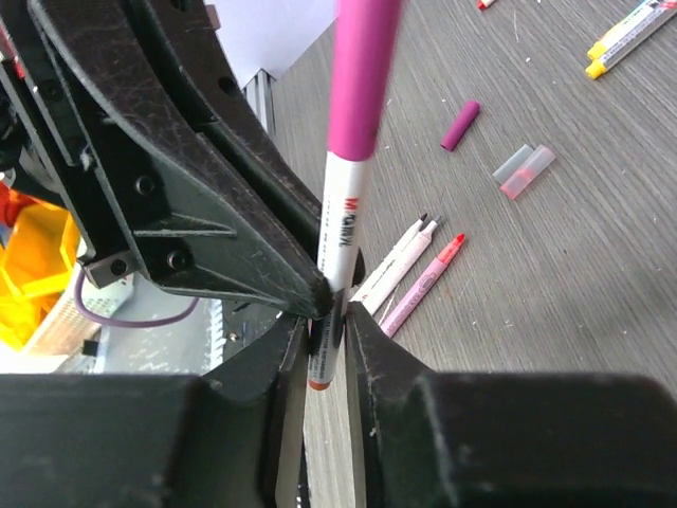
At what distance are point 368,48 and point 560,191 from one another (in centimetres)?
24.2

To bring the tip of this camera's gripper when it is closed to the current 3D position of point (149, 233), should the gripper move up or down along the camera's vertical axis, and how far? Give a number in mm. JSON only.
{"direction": "up", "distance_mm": 27}

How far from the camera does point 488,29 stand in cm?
35.8

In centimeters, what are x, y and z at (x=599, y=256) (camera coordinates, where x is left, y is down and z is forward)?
(-15.5, -0.1, 24.0)

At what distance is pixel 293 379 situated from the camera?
8.5cm

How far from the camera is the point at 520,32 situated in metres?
0.332

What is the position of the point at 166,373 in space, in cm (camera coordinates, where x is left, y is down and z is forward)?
(22.1, 15.2, 54.9)

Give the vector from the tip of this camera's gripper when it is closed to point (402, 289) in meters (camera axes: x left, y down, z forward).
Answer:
(-0.058, 0.007, 0.181)

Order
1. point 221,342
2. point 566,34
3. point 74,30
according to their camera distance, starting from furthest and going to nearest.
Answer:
point 221,342, point 566,34, point 74,30

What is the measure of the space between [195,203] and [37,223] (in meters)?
0.813

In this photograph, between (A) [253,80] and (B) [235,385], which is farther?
(A) [253,80]

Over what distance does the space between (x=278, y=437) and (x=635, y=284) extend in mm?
235

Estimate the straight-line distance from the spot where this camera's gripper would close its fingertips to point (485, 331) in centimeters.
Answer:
16.2

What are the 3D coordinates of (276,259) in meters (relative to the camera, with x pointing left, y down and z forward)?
(0.016, 0.000, 0.118)

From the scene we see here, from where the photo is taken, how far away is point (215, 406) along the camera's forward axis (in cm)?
4.1

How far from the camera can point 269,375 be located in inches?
3.16

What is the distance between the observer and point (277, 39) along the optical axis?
626 mm

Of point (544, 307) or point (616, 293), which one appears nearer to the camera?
point (616, 293)

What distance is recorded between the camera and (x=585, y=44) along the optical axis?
0.951ft

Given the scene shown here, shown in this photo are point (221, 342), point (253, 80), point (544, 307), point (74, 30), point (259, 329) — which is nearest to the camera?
point (74, 30)

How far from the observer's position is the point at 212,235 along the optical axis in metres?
0.131

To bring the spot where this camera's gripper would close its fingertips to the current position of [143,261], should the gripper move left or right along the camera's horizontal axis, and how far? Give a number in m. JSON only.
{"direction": "left", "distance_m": 0.067}

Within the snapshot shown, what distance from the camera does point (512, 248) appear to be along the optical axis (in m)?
0.278

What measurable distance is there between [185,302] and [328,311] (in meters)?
0.506

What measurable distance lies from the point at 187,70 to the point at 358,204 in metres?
0.080

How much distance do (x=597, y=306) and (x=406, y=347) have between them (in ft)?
0.421
